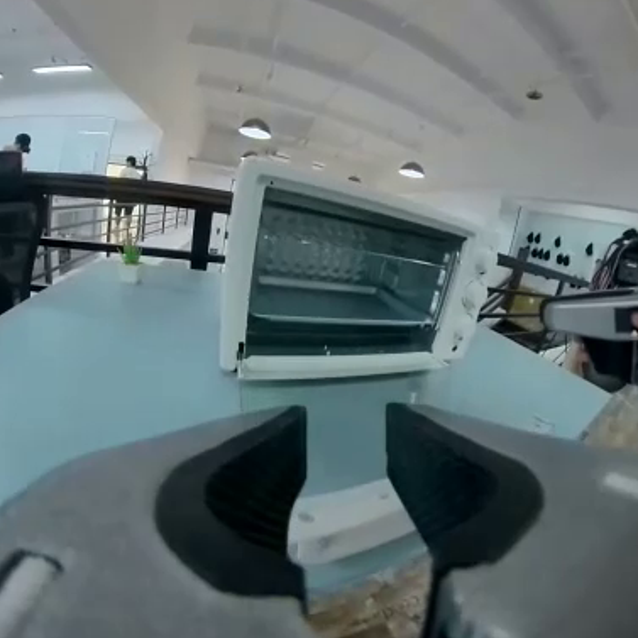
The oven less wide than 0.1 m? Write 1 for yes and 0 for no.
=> 0
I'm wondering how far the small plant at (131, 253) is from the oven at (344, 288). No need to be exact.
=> 0.52 m.
